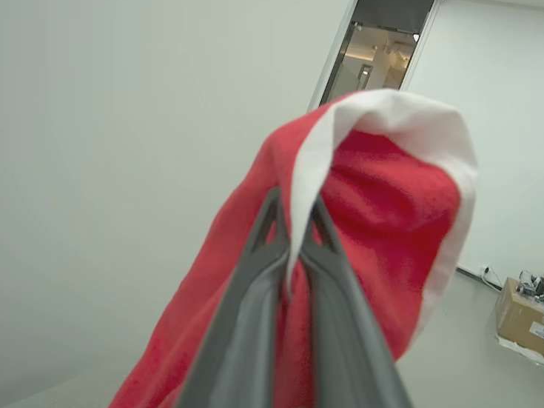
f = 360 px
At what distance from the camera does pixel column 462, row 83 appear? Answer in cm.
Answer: 342.2 centimeters.
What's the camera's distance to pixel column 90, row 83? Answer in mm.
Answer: 569 millimeters.
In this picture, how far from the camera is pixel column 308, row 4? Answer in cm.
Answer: 92.7 centimeters.
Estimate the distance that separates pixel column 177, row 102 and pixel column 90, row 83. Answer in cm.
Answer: 18.1 centimeters.
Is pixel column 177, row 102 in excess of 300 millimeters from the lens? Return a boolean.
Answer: True
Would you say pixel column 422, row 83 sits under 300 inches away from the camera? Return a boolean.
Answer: True
